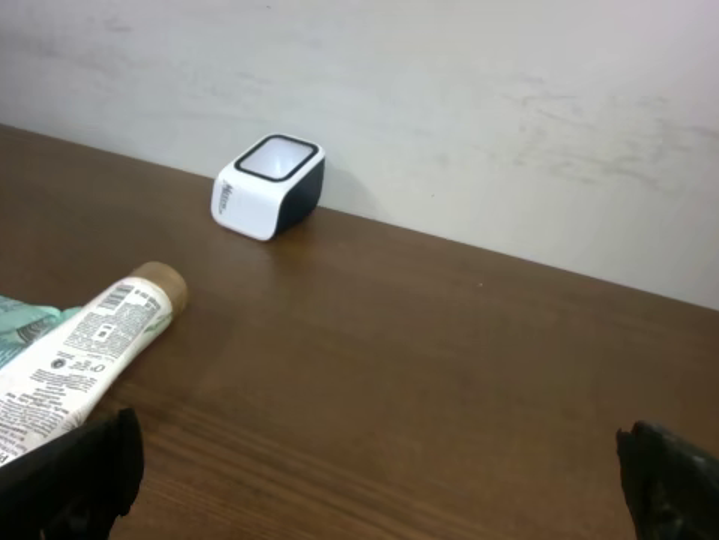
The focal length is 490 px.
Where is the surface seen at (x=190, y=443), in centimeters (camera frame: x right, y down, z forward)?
(-10.3, 10.7, 30.1)

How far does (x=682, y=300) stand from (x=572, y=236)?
156 millimetres

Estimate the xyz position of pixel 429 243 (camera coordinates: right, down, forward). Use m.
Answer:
(0.088, -0.033, 0.611)

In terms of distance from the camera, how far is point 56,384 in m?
0.281

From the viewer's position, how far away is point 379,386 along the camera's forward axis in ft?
1.221

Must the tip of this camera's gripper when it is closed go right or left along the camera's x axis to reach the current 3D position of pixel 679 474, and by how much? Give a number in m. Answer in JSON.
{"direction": "right", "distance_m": 0.049}

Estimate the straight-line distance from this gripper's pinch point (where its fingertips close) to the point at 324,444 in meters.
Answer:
0.235

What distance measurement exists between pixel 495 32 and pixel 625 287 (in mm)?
340

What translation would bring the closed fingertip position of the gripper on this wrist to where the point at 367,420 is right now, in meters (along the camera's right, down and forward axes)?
(0.004, 0.070, 0.244)

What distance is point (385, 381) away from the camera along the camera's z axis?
0.376 meters

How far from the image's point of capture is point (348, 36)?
0.566 metres

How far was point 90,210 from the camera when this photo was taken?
1.823 ft

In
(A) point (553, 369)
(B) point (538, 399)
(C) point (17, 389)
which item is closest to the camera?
(C) point (17, 389)

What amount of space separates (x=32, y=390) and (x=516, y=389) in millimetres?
334

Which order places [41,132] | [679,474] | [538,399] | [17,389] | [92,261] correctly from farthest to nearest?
1. [41,132]
2. [92,261]
3. [538,399]
4. [17,389]
5. [679,474]

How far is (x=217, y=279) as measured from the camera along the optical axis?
46.9 cm

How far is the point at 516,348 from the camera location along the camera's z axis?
0.442m

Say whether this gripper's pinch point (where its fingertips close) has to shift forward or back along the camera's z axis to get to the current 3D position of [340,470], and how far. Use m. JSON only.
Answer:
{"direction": "forward", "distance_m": 0.205}

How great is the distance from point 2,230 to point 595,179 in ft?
2.086

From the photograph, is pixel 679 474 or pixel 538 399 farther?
pixel 538 399

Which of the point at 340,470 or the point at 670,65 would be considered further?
the point at 670,65

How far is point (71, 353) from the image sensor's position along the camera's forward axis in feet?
0.988

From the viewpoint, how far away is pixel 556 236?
23.49 inches

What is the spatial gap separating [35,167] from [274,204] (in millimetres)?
355

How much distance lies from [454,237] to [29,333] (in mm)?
474

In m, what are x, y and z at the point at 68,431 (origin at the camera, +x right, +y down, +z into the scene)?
(-0.154, 0.085, 0.259)
